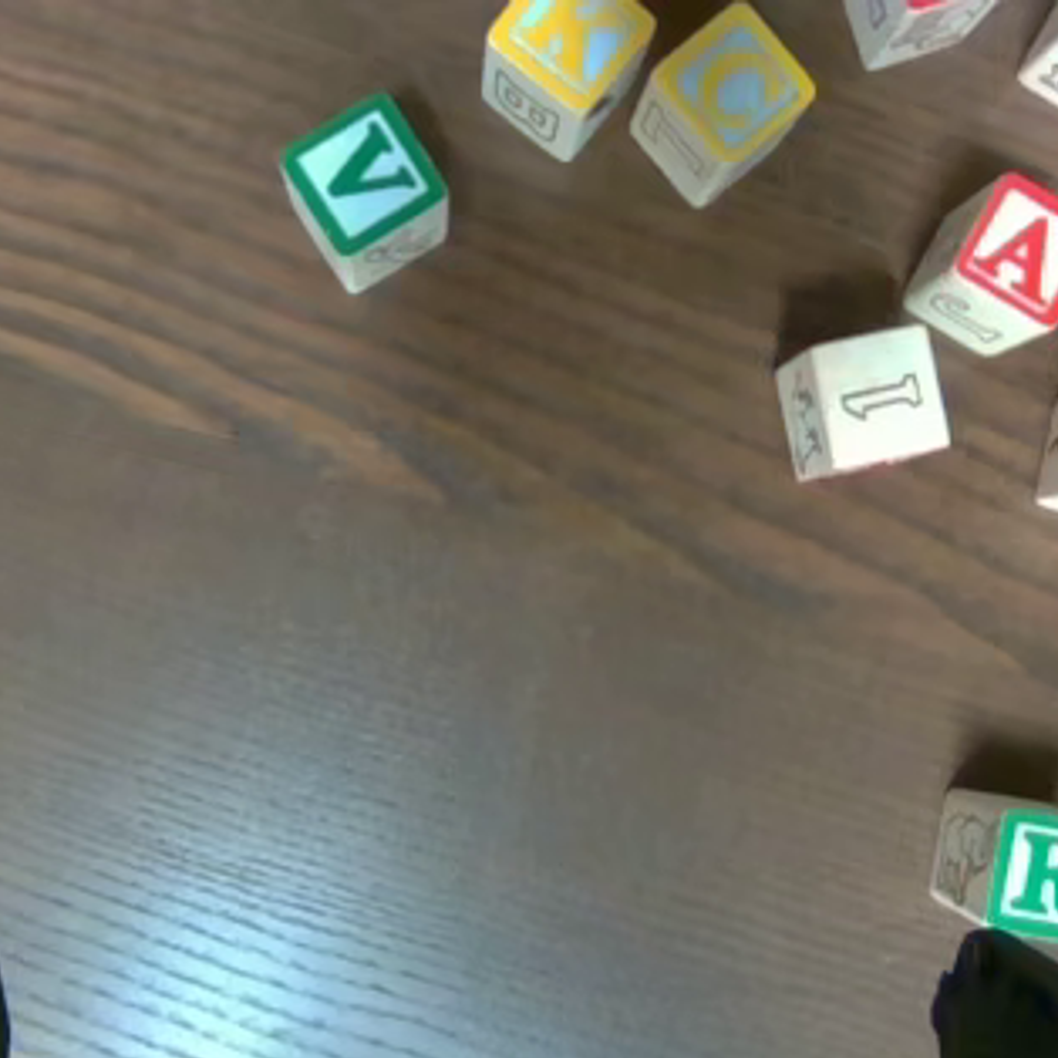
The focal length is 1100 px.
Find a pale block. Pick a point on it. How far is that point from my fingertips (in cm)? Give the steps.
Where the fingertips would meet: pixel (451, 996), depth ≈ 9.5 cm
Pale block: pixel (854, 385), depth ≈ 25.9 cm
Forward = object depth - fingertip depth = 25.9 - 9.5 = 16.4 cm
Right of the fingertips ≈ 9.4 cm
Down from the fingertips ≈ -8.7 cm
Distance = √(forward² + right² + down²) = √(16.4² + 9.4² + (-8.7)²) = 20.8 cm
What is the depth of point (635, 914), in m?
0.29
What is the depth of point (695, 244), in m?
0.29
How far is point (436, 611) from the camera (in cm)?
28.7
